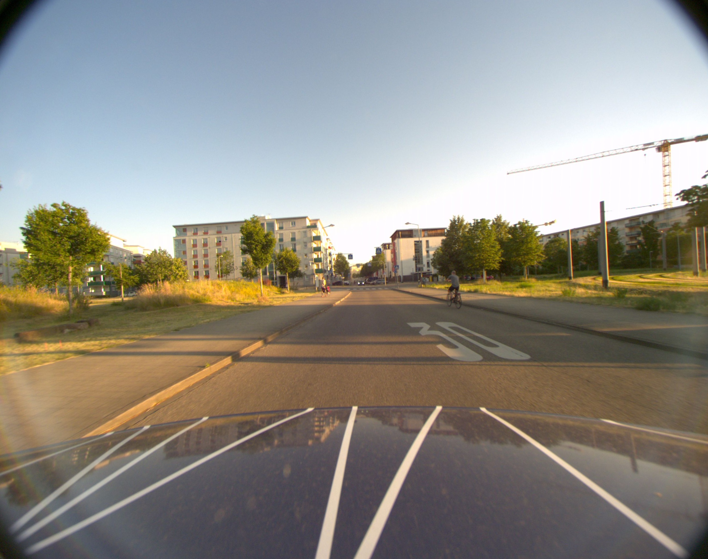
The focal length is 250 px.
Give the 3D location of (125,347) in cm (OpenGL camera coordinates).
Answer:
(-574, -162, -621)

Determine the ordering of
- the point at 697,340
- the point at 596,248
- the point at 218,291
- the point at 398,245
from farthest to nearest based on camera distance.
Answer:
the point at 398,245 > the point at 596,248 > the point at 218,291 > the point at 697,340

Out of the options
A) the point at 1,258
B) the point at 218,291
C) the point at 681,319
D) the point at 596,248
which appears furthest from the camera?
the point at 1,258

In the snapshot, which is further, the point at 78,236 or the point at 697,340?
the point at 78,236

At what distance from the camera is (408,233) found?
7063cm

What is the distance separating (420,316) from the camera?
1015 centimetres

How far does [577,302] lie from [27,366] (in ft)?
57.0

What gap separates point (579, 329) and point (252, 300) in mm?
20180

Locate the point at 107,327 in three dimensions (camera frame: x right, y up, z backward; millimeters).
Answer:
(-9749, -1766, -9785)

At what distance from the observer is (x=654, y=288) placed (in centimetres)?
1564

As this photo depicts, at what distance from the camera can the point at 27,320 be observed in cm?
1301

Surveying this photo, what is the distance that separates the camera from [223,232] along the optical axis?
6601cm

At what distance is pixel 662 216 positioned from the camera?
241 feet

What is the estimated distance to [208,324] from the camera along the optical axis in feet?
29.9

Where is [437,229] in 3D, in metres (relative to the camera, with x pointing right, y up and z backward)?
(23.28, 15.03, -70.70)

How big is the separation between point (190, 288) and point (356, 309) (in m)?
11.8

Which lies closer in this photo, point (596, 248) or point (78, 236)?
point (78, 236)

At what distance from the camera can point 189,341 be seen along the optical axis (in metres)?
6.76

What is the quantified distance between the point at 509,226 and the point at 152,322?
48.3m

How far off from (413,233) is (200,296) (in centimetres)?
6253

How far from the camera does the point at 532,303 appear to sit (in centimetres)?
1212

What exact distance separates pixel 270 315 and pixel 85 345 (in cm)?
567

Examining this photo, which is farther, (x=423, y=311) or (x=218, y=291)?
(x=218, y=291)
